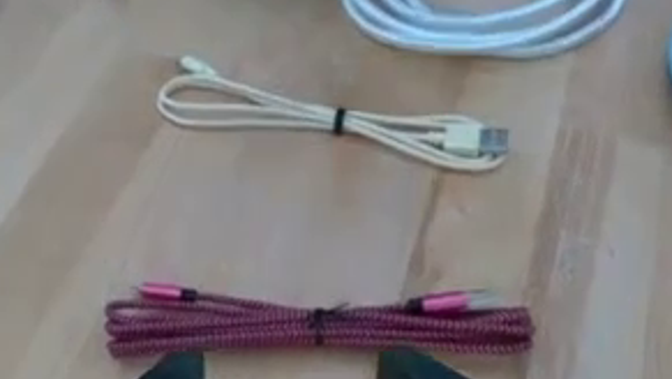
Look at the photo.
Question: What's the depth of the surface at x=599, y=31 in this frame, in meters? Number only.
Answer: 0.423

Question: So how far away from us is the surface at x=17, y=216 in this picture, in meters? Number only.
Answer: 0.343

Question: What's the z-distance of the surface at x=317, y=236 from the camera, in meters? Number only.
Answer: 0.337

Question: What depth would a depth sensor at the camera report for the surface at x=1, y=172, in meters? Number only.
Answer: 0.361

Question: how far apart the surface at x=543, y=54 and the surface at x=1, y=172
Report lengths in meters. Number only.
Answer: 0.286

